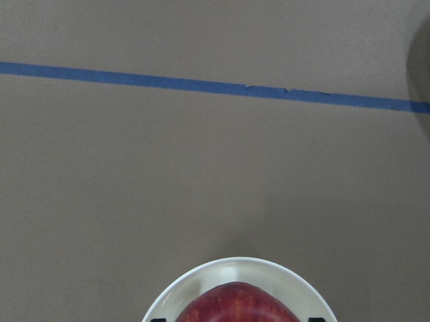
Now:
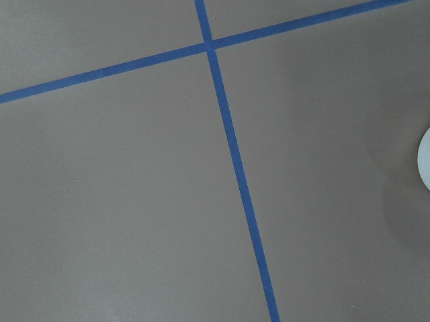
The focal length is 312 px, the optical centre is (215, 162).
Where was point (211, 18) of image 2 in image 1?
out of view
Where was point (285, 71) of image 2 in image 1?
[29, 126]
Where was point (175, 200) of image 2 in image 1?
out of view
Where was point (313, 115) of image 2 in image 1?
[40, 199]
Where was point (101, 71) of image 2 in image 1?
out of view
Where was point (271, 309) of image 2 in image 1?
out of view
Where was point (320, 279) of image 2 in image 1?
out of view
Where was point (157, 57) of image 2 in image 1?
out of view
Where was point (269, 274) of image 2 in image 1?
out of view
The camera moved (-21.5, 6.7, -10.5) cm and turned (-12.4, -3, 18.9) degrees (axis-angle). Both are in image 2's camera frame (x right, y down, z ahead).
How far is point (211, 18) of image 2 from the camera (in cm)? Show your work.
Match in image 1: out of view, so can't triangulate
Depth ~ 34.0 cm
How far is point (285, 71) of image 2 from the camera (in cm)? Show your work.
Match in image 1: (29, 126)
Lens distortion: small
With the camera's turn undone = (29, 126) rotated by (12.4, 3, -18.9) degrees = (33, 119)
Shift in x = 33 - 285 = -252 px
Pixels from centre = 33 - 215 = -182 px
Depth = (focal length * move right - pixels from centre * move ahead) / shift = (312 * (-21.5) - (-182) * (-10.5)) / (-252) = (-6708 - 1911) / (-252) = -8619 / (-252) = 34.2 cm
